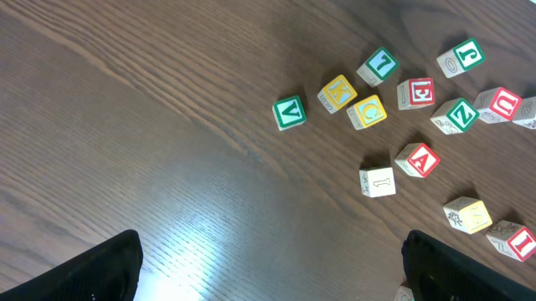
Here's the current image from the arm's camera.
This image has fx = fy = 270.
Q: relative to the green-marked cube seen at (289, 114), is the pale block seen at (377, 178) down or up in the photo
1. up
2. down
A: 2
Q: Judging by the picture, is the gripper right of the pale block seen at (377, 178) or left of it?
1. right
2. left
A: 2
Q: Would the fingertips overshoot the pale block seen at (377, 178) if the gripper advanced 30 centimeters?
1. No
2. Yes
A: 2
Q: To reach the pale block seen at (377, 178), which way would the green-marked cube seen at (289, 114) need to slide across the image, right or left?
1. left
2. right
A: 2
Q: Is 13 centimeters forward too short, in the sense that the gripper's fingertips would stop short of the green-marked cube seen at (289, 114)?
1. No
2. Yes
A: 2
